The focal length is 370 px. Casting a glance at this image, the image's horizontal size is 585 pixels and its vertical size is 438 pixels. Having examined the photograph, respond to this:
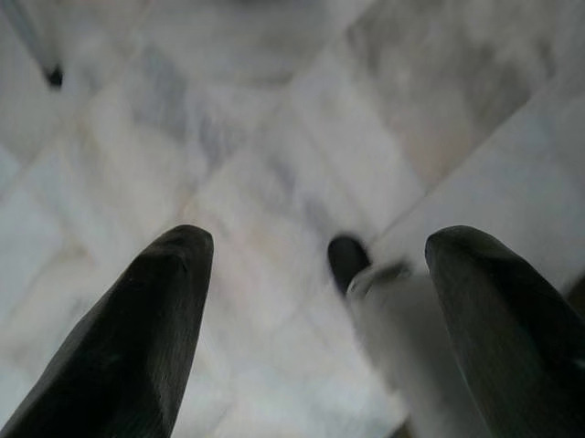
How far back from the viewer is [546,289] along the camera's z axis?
66mm

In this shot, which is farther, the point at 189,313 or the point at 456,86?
the point at 456,86

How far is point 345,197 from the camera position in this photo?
2.090 ft

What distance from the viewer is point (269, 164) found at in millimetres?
648

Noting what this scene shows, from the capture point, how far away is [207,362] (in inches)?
25.51

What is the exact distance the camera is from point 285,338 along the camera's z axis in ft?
2.09

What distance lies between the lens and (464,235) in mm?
90

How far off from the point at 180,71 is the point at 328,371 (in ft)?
1.93

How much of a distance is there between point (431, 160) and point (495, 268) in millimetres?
598

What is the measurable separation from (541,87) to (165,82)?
64.7 cm

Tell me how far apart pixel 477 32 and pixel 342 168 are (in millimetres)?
326

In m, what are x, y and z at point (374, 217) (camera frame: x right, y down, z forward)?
(0.131, -0.002, 0.633)

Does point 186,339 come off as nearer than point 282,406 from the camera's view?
Yes

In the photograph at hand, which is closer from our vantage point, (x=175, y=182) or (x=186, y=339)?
(x=186, y=339)

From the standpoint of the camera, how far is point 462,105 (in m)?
0.63

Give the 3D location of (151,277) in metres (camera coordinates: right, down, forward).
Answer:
(-0.027, 0.011, 0.069)

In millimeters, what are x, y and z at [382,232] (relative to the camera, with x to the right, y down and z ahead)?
(145, 22, 631)

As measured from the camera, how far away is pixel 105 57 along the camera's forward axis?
2.214 ft

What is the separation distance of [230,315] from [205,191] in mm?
222

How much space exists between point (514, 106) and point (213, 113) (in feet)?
1.68

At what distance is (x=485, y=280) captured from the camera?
72 millimetres
